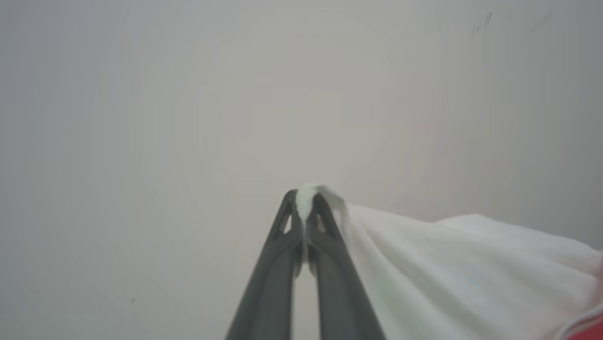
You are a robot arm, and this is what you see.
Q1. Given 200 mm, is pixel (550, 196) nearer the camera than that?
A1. Nope

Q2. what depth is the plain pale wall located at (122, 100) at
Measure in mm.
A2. 371 mm

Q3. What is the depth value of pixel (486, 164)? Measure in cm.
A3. 38.4 cm

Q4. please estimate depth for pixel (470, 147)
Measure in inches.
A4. 14.8 in

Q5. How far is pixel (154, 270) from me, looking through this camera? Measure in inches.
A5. 15.0 in

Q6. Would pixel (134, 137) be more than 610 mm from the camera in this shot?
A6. Nope

